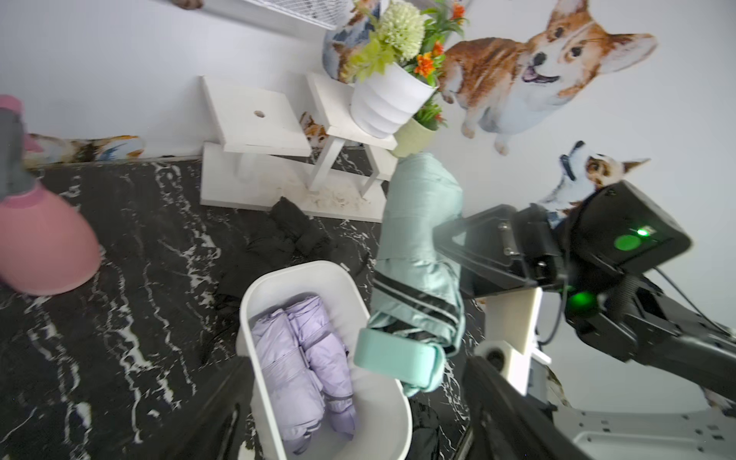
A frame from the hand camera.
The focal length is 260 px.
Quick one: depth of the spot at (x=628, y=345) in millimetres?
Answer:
222
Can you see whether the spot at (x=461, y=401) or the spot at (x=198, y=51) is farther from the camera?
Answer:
spot at (x=461, y=401)
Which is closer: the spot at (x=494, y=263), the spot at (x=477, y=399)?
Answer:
spot at (x=477, y=399)
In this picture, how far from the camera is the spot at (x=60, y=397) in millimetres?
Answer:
275
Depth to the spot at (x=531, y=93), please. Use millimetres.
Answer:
596
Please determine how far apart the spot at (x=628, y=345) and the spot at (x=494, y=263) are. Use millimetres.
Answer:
152
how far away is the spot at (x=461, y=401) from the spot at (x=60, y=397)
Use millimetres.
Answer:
610
